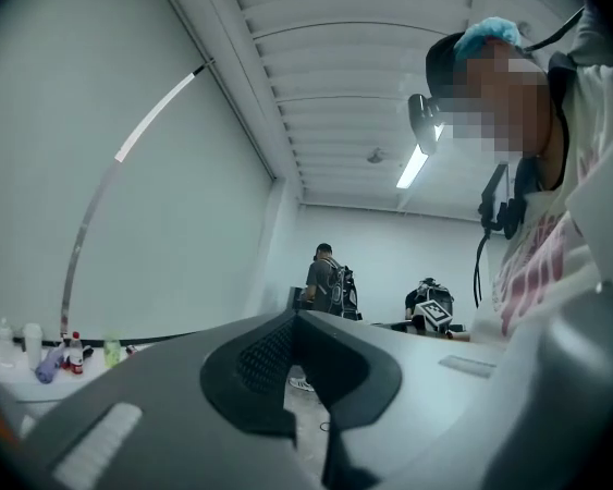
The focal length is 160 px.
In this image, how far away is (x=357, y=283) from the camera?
9.426ft

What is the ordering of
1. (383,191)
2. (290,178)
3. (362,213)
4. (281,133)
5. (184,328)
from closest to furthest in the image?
(184,328), (281,133), (290,178), (383,191), (362,213)

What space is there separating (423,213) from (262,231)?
2.996 meters

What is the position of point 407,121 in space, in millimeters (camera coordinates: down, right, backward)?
(-1379, 1183, -1427)

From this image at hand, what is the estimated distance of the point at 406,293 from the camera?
8.871 feet

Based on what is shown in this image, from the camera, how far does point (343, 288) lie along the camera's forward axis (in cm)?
160.0

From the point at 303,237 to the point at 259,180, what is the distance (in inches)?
60.01

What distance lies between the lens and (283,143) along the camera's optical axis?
194.7 cm

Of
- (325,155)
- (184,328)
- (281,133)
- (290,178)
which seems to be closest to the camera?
(184,328)

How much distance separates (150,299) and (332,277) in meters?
1.523

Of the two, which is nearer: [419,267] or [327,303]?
[327,303]

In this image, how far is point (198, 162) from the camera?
1014 mm

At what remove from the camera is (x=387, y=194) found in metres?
2.881

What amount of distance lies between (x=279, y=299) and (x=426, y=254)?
285.5 centimetres

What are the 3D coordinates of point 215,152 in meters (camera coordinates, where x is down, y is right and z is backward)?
(-0.789, -0.780, -1.160)

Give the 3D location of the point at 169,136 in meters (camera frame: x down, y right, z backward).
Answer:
(-0.690, -0.875, -0.718)

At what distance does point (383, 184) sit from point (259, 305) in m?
2.737

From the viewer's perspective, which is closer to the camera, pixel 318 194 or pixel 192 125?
pixel 192 125

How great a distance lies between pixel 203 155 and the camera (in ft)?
3.410

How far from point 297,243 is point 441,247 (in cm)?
288.1

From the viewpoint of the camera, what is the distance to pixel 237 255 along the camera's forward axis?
1733 millimetres

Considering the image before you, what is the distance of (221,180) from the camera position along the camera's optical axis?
51.63 inches

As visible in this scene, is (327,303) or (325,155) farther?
(325,155)
